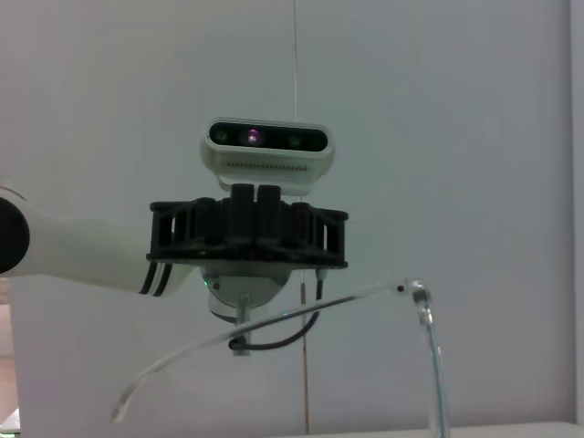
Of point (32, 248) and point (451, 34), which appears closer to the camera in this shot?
point (32, 248)

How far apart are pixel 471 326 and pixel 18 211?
607mm

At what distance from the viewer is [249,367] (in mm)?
758

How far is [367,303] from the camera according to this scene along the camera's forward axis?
77.3 centimetres

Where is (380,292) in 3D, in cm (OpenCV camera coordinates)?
(11.5, 10.0, 76.6)

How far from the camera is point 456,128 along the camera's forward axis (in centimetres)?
76.4

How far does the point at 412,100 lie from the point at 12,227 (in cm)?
52.8

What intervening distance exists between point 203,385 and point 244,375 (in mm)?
55

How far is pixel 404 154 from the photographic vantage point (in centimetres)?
75.9

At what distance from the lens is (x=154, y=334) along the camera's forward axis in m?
0.741

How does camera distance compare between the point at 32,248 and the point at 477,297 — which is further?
the point at 477,297

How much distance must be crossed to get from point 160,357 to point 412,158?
436mm

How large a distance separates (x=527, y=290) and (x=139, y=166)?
0.563 meters

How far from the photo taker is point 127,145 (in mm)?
711

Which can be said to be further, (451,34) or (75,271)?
(451,34)

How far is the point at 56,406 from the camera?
2.416ft

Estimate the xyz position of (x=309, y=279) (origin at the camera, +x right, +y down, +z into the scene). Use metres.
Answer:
(0.016, 0.083, 0.767)

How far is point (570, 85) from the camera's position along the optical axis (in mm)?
777

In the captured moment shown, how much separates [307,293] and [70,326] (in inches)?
12.37

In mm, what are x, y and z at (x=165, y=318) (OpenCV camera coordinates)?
(-177, 131, 740)

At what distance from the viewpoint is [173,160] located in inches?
28.28
